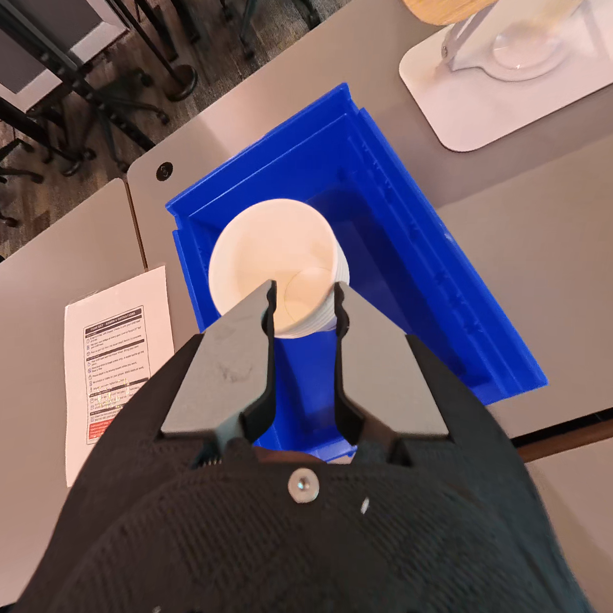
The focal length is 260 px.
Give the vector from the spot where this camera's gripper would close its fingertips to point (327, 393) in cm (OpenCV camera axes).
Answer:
(2.3, 11.1, 13.4)

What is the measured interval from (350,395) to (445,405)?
0.025 m

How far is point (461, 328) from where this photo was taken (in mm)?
216

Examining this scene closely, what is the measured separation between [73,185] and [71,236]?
1920 mm

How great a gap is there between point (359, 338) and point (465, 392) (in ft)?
0.113

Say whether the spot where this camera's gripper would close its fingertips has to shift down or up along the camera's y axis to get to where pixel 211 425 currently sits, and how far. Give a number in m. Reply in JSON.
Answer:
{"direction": "down", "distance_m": 0.044}

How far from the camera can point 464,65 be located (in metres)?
0.295

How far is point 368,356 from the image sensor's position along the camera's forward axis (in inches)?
3.33

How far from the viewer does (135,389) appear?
36.9cm

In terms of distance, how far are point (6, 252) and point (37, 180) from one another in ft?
1.913

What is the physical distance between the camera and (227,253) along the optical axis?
0.581 ft

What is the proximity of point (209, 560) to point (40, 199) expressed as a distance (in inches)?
110.35

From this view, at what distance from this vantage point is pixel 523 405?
9.14 inches

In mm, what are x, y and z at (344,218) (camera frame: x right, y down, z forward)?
(46, -108, 314)

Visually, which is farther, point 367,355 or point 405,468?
point 367,355

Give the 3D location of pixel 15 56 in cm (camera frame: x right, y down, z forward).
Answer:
(-44.3, -38.1, 39.1)

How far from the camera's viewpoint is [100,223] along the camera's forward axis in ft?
1.485

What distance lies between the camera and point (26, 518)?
392mm

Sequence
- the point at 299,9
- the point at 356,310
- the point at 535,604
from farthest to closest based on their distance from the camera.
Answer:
the point at 299,9 → the point at 356,310 → the point at 535,604

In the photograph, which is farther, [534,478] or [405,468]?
[534,478]

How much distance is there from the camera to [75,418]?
39.5 centimetres

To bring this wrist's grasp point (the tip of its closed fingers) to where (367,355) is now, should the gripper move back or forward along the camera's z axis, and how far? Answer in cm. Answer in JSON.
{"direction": "back", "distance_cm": 6.7}

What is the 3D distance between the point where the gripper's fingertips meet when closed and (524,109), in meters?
0.323

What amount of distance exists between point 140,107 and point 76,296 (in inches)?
68.84

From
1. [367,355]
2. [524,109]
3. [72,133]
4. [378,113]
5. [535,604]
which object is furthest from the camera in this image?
[72,133]

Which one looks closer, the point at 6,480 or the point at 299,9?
the point at 6,480

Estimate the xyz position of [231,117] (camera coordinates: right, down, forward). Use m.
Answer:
(-0.117, -0.296, 0.403)
